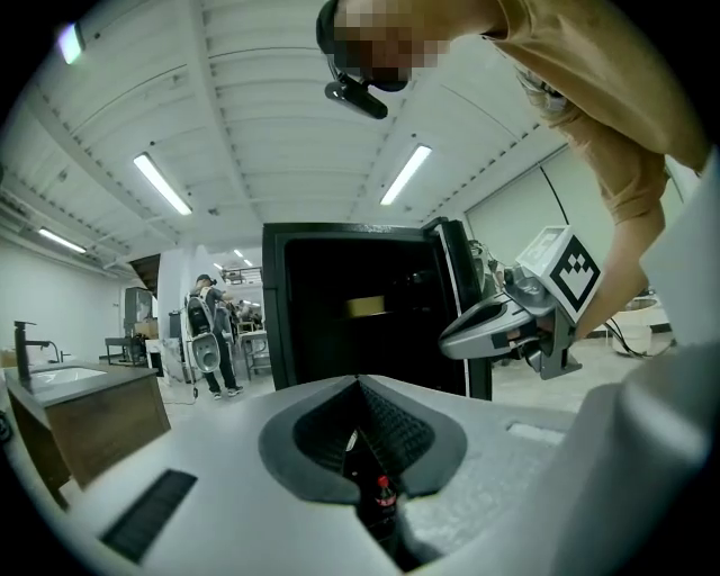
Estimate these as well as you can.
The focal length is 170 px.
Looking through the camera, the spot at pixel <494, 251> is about 2.94 metres away.
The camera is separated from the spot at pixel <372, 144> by 1.92 metres.
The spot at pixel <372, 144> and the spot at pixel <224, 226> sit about 3.29 metres from each other.
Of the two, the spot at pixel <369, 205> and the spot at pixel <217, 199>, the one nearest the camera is the spot at pixel <217, 199>.
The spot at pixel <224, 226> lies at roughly 2.90 metres from the camera.
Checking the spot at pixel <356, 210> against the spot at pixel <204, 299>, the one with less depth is the spot at pixel <204, 299>.
